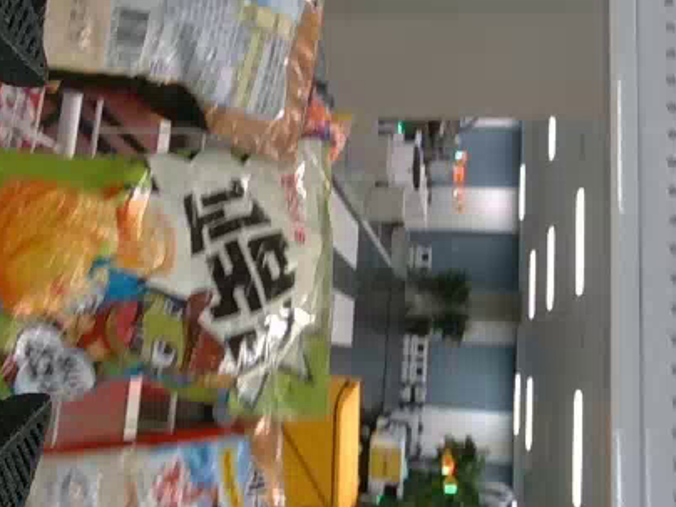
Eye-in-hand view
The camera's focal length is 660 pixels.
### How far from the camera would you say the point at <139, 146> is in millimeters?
roughly 460 millimeters

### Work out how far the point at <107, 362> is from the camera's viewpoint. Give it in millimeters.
roughly 319 millimeters

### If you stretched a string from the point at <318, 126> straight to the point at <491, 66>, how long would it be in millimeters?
roughly 616 millimeters

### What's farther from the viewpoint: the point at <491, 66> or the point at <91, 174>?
the point at <491, 66>

